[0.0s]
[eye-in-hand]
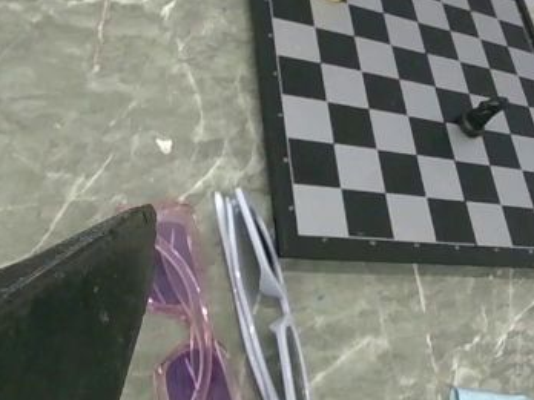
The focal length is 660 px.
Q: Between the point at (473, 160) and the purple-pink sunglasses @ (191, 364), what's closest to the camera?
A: the purple-pink sunglasses @ (191, 364)
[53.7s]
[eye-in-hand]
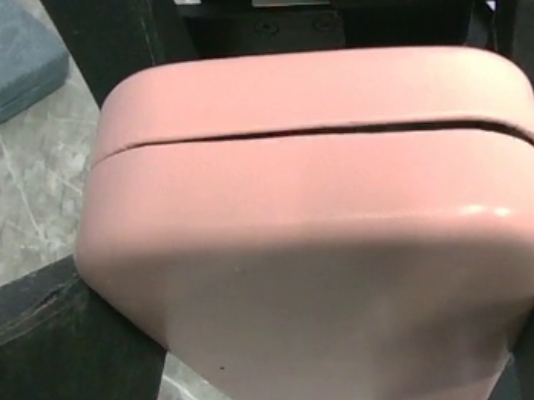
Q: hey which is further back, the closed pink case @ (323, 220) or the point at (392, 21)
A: the point at (392, 21)
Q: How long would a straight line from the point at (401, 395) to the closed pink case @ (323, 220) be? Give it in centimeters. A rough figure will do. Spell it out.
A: nine centimetres
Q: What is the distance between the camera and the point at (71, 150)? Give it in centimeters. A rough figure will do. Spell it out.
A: forty-five centimetres
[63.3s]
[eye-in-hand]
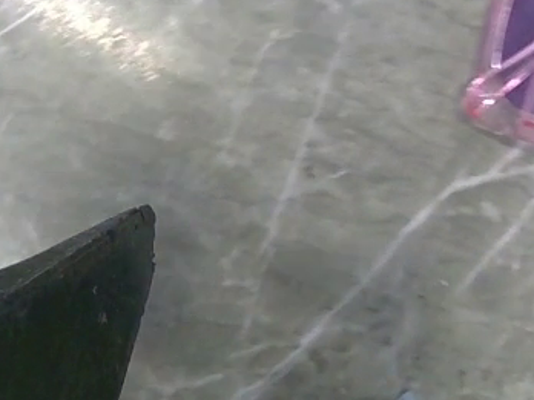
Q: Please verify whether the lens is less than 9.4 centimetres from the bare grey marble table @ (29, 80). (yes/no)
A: no
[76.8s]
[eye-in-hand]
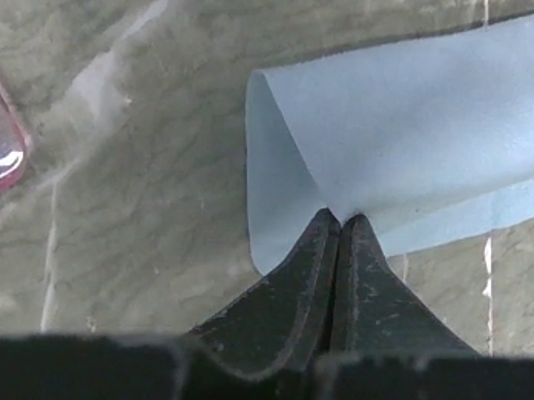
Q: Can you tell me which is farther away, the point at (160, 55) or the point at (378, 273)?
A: the point at (160, 55)
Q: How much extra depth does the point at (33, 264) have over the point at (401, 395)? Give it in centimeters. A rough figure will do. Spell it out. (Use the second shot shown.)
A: twenty-four centimetres
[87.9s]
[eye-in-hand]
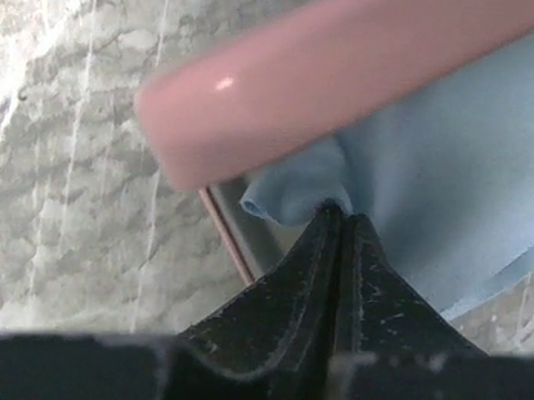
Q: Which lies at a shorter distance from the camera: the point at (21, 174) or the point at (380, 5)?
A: the point at (380, 5)
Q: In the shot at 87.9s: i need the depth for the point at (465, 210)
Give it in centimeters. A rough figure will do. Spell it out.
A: sixteen centimetres
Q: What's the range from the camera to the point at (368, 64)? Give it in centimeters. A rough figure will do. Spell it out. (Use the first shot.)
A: fifty-two centimetres
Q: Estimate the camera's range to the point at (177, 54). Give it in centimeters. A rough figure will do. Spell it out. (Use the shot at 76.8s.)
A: sixteen centimetres
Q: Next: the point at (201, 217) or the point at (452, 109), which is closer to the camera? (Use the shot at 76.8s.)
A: the point at (452, 109)
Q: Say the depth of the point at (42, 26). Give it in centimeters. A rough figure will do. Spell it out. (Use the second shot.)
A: forty-five centimetres
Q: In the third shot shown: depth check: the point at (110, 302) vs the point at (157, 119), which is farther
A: the point at (157, 119)
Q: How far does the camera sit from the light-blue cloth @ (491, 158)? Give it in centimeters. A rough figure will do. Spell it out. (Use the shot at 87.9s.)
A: sixteen centimetres
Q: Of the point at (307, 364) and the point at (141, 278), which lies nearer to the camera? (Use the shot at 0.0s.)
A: the point at (141, 278)
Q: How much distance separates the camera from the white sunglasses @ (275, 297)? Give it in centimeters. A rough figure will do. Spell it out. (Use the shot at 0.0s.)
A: forty-two centimetres
